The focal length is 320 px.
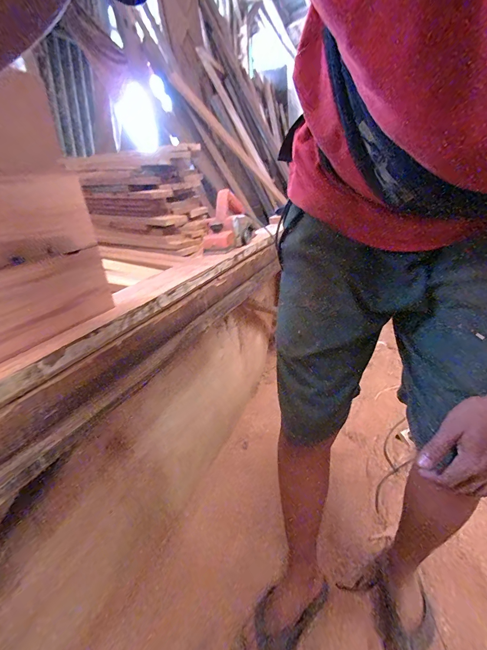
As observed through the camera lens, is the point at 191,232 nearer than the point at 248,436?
No

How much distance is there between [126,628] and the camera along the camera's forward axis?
2.362ft

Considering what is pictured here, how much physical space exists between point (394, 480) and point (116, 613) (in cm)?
82.2

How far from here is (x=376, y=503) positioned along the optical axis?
93.6 cm

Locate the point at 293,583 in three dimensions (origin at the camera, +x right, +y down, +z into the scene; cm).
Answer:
(11.7, 60.4, 73.8)

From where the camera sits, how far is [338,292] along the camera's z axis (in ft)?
1.596

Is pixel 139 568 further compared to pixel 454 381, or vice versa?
pixel 139 568

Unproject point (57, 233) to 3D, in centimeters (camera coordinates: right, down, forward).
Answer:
(-26.4, -12.9, 44.8)

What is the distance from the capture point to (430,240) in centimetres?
43.7

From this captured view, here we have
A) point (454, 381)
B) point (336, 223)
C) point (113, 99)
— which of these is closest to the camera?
point (454, 381)

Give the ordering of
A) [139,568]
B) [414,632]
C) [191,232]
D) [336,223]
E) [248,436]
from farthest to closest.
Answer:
[191,232] → [248,436] → [139,568] → [414,632] → [336,223]

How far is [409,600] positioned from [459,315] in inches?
27.37

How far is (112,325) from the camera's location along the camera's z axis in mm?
482

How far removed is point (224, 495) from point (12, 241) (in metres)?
0.929

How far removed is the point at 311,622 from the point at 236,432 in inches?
22.95

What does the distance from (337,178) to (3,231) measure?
0.442m

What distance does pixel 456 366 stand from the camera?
420mm

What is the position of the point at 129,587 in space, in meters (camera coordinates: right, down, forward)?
(-0.279, 0.642, 0.773)

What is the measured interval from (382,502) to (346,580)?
0.800 feet

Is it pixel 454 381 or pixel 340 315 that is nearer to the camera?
pixel 454 381

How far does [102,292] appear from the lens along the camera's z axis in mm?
516

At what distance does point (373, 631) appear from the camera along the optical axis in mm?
676

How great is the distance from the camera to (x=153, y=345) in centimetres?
58.5
